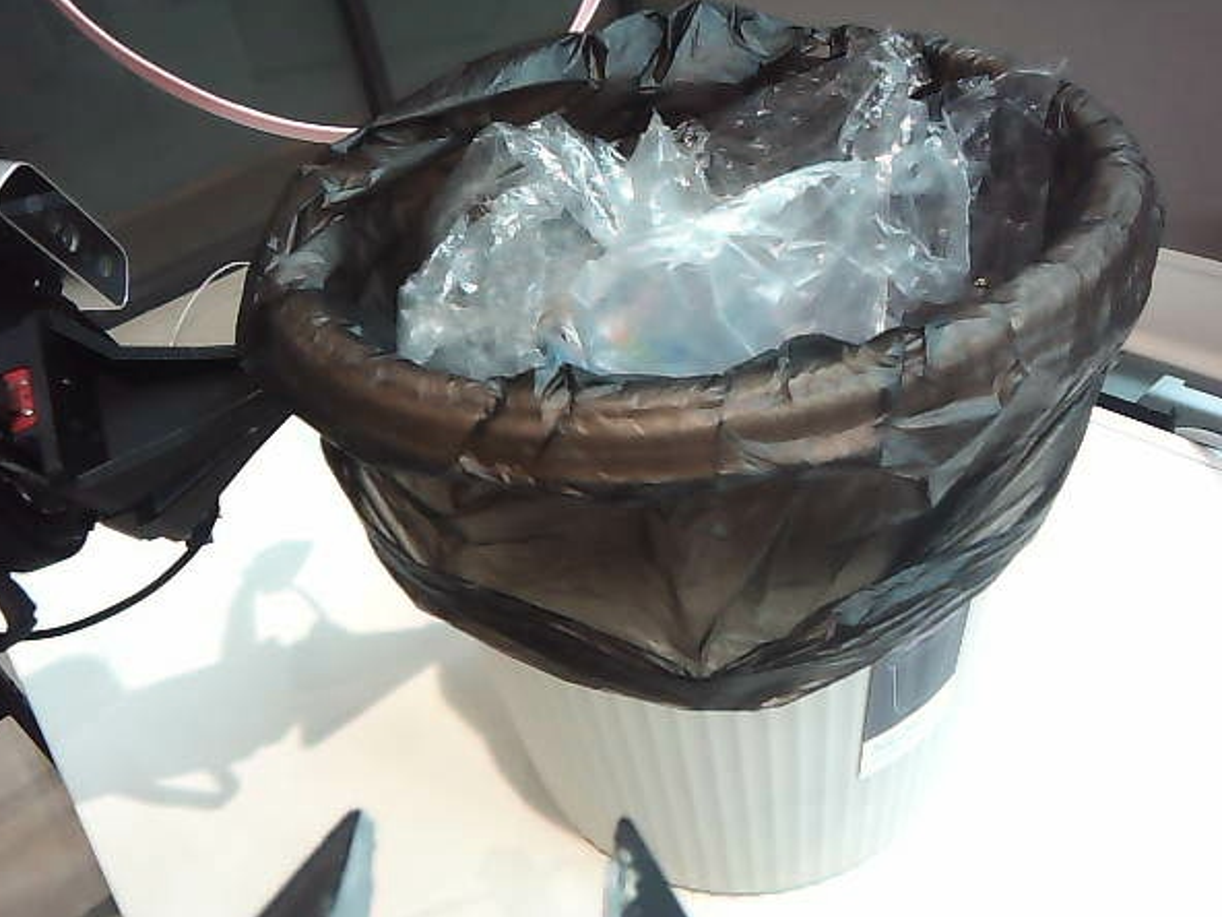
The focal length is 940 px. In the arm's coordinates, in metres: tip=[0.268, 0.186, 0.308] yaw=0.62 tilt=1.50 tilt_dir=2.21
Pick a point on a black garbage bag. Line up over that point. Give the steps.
Black garbage bag: pixel (727, 579)
Spot straight below the gripper: below the image
Gap right in the image ≈ 0.029 m
Gap up in the image ≈ 0.103 m
Image right, in the arm's axes = (cos(yaw), sin(yaw)) = (cos(0.62), sin(0.62)) = (0.814, 0.581)
Image up, in the arm's axes = (-sin(yaw), cos(yaw)) = (-0.581, 0.814)
Move = gap right * image right + gap up * image up = 0.029 * (0.814, 0.581) + 0.103 * (-0.581, 0.814) = (-0.036, 0.101) m
Target = tip + move = (0.268, 0.186) + (-0.036, 0.101) = (0.232, 0.287) m
Length of the move = sqrt((-0.036)^2 + 0.101^2) = 0.107 m
Already lined up (within 0.02 m)? 0.107 >= 0.02, so no
